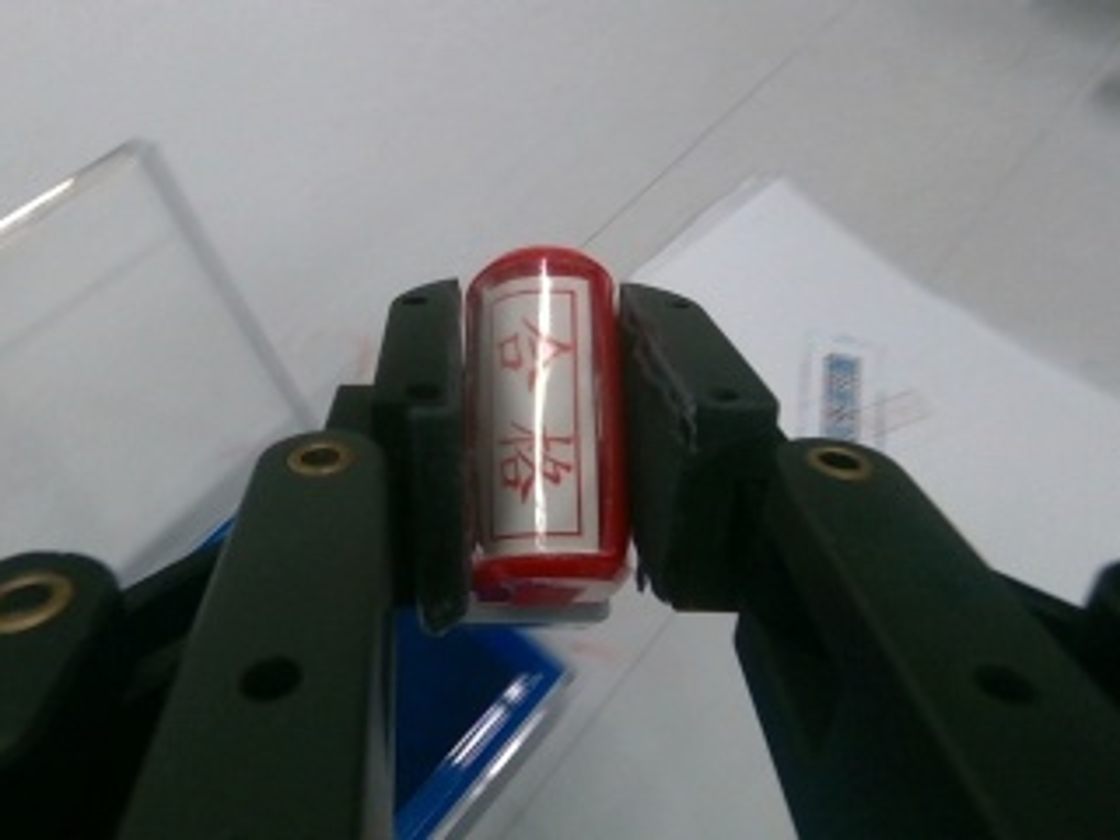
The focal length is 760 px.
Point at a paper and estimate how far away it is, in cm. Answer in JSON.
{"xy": [1041, 463], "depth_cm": 22.1}
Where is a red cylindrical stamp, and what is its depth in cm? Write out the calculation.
Pixel: (540, 299)
Edge pixels: (538, 249), (552, 602)
Apparent size = √((552 − 538)² + (602 − 249)²) = 353 px
Real size ≈ 4.9 cm
Distance = focal length × real size / apparent size = 760 × 4.9 / 353 = 10.5 cm
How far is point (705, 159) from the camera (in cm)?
27.0
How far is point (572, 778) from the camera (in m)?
0.177
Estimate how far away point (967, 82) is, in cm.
29.8
